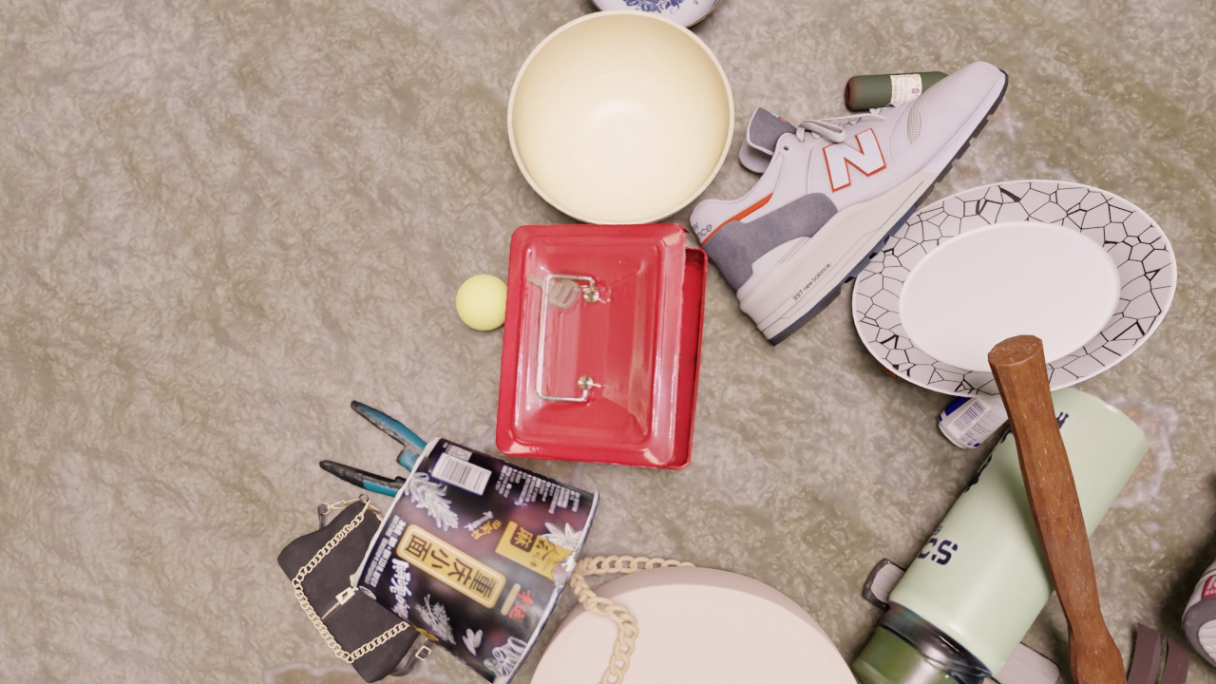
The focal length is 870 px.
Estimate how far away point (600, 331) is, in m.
0.537
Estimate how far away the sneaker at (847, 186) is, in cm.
59.7
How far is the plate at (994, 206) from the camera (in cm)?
56.8
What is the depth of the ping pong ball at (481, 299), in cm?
61.8
